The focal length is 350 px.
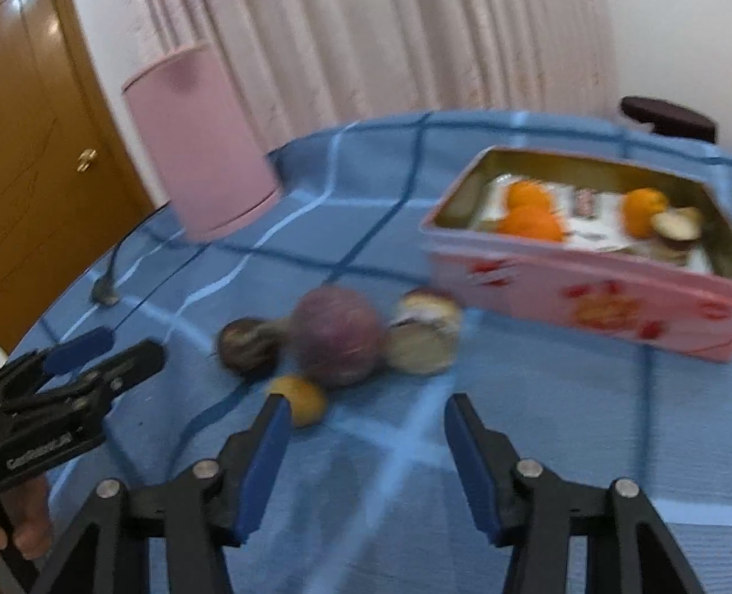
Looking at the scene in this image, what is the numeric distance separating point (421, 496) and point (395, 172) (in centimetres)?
30.5

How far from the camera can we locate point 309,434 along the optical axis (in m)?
0.16

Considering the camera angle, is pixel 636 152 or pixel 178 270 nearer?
pixel 636 152

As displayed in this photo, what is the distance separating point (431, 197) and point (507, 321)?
16.8 cm

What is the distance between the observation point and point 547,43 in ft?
4.13

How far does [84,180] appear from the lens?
751 mm

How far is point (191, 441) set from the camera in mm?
163

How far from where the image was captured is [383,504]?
0.400ft

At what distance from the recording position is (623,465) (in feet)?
0.33

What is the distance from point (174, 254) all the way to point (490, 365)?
38.0cm

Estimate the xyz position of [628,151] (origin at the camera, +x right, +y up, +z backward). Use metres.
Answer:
(0.233, 0.134, -0.224)

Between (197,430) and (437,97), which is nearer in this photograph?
(197,430)

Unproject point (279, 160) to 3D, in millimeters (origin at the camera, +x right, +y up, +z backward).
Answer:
(-120, 192, -449)

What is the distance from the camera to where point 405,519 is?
11.5cm

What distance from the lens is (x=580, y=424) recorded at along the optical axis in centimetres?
12.3

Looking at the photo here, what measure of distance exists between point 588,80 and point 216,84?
2164 mm

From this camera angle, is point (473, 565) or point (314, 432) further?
point (314, 432)

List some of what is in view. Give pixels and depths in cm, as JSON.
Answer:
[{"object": "dull purple round fruit", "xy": [336, 343], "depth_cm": 14.4}, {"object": "rectangular metal tin", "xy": [592, 300], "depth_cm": 14.6}]
